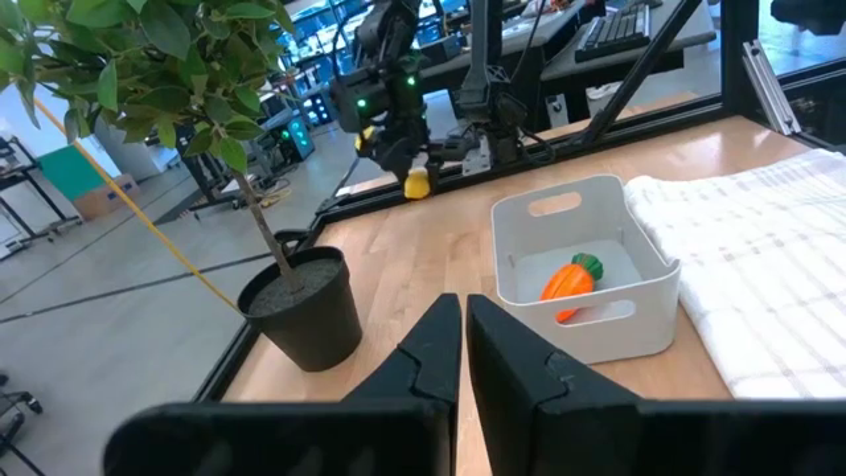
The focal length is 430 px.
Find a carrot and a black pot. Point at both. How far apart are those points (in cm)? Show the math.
Carrot: pixel (576, 277), depth ≈ 40.5 cm
Black pot: pixel (312, 329), depth ≈ 42.4 cm
Offset across the image ≈ 26.1 cm
Depth offset = 42.4 − 40.5 = 1.9 cm
Straight-line distance = √(offset across the image² + depth offset²) = √(26.1² + 1.9²) = 26.2 cm
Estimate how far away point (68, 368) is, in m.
2.52
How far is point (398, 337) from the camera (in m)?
0.47
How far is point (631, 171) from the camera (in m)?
0.62
